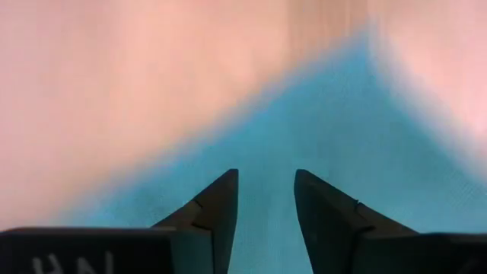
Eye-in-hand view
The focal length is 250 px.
Operator: To get the tool pointing straight at the cloth located at (343, 130), which way do I go and by how much? (Unit: centimeters) Just the number. Count right and up as positive.
Robot: (+4.4, +1.4)
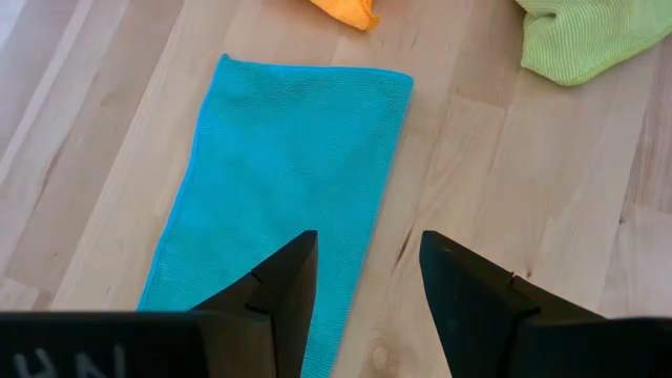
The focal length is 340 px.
Operator: To get the tool pointing straight at the green towel located at (588, 38), which way do I go and by how much? (Unit: centimeters) Just the number. Positive means right and up.
Robot: (+15.9, +7.6)
